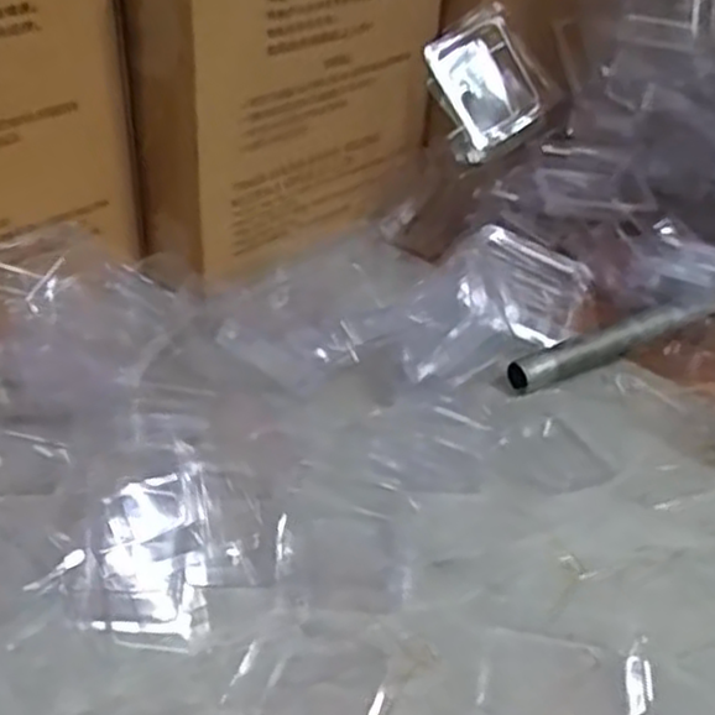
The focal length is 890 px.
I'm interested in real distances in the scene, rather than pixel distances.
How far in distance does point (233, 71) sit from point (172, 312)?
7.09 inches

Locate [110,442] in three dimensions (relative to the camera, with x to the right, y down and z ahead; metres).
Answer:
(-0.156, 0.054, 0.546)

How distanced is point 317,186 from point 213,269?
0.135m

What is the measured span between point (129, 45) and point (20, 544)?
0.385 metres

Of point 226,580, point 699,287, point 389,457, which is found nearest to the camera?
point 226,580

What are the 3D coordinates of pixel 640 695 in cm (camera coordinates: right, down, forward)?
(14.1, 17.2, 44.8)

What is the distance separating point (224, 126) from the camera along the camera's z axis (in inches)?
26.60

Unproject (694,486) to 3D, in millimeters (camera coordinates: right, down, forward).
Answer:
(214, 85, 584)

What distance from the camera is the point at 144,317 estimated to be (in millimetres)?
668

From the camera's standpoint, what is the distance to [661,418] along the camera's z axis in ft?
2.103

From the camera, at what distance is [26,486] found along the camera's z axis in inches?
20.67

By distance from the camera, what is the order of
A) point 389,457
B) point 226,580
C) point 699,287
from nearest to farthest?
1. point 226,580
2. point 389,457
3. point 699,287

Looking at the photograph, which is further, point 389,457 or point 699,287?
point 699,287

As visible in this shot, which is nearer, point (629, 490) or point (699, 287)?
point (629, 490)

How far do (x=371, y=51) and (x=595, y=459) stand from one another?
1.281ft

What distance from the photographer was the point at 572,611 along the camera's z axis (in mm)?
486

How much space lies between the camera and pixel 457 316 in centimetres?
66.7

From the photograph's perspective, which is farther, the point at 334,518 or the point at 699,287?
the point at 699,287

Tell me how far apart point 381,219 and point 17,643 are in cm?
53.6

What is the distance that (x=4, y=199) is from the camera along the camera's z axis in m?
0.631

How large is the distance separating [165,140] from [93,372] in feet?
0.666

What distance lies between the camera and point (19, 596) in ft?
1.475

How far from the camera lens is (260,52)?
672mm
